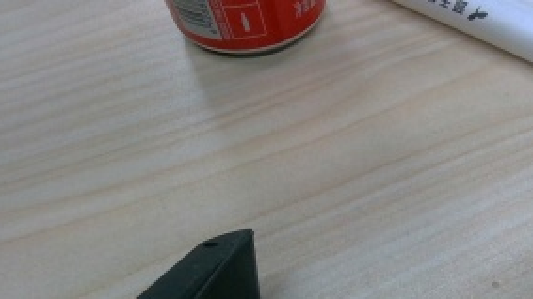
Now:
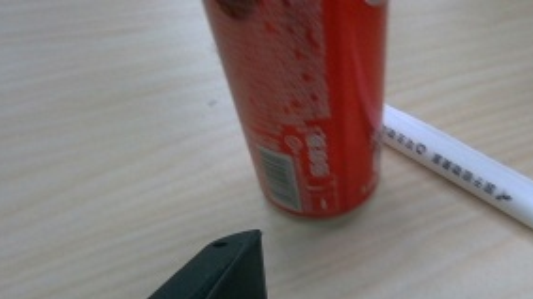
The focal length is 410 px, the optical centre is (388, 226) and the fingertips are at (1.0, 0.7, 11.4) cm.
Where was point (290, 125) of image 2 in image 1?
out of view
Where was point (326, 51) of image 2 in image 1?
out of view
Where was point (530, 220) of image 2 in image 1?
[512, 42]
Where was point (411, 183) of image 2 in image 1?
[365, 16]
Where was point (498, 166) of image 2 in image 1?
out of view
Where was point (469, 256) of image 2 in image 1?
[434, 87]
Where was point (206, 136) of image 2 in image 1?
out of view
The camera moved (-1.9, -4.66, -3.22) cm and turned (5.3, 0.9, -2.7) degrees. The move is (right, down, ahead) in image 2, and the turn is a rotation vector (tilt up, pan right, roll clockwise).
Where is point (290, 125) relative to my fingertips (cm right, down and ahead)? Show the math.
In image 1: out of view, so can't triangulate
Estimated depth: about 13.4 cm
Right of the camera = (x - centre x) * depth / focal length = (290 - 388) * 13.4 / 410 = -3.2 cm
Down from the camera = (y - centre y) * depth / focal length = (125 - 226) * 13.4 / 410 = -3.3 cm
Offset = (right, down, depth) - fingertips = (-3.2, -3.3, 13.4) - (1.0, 0.7, 11.4) = (-4.2, -4.0, 2.0) cm
Would the fingertips close on that exact spot? no
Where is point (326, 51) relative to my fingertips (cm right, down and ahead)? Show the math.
In image 1: out of view, so can't triangulate
Estimated depth: about 11.5 cm
Right of the camera = (x - centre x) * depth / focal length = (326 - 388) * 11.5 / 410 = -1.7 cm
Down from the camera = (y - centre y) * depth / focal length = (51 - 226) * 11.5 / 410 = -4.9 cm
Offset = (right, down, depth) - fingertips = (-1.7, -4.9, 11.5) - (1.0, 0.7, 11.4) = (-2.7, -5.6, 0.1) cm
Would the fingertips close on that exact spot? no
